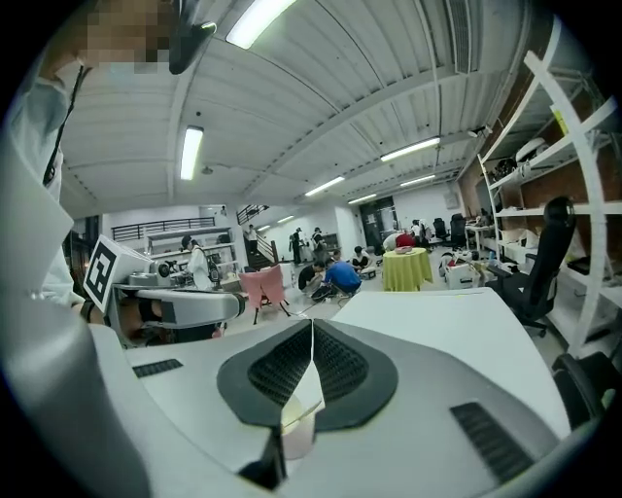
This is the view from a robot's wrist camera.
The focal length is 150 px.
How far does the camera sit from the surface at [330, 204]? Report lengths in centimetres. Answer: 463.9 centimetres.
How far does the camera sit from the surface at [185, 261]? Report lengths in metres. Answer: The depth is 2.676 metres.
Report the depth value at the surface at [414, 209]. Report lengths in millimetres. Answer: The depth is 4693 millimetres.
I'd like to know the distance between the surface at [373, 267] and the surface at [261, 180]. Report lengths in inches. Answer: Roughly 139.4 inches in a straight line.
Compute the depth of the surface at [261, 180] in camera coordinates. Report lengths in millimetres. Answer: Roughly 3351 millimetres.
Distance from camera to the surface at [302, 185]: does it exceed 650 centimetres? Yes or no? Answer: no
